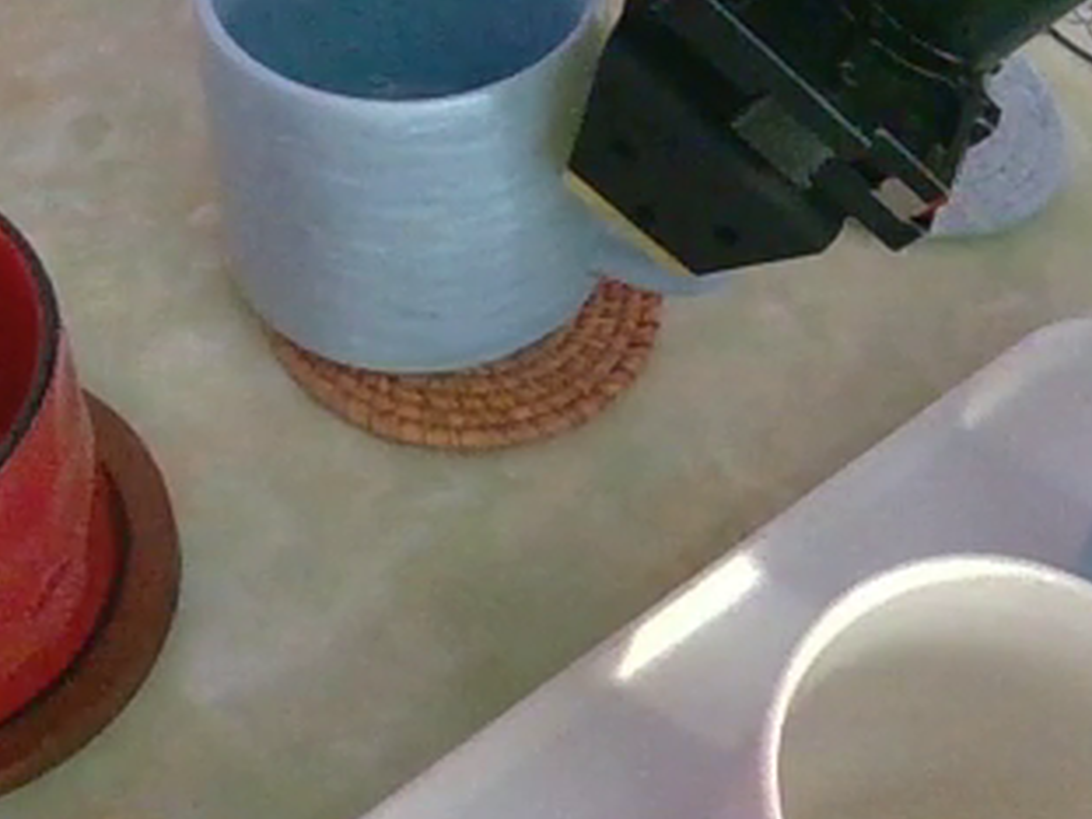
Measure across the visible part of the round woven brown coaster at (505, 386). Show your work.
Actual size ≈ 8.9 cm
Edge pixels: (314, 400), (654, 350)
Size in the image = √((654 − 314)² + (400 − 350)²) = 344 px
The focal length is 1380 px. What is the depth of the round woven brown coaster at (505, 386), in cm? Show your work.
Depth = focal length × actual size / size in the image = 1380 × 8.9 / 344 = 35.7 cm
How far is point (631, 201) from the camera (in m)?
0.29
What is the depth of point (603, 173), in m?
0.28
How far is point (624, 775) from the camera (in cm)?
30.4
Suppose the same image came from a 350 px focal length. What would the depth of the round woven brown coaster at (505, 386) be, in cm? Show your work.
Depth = focal length × actual size / size in the image = 350 × 8.9 / 344 = 9.1 cm
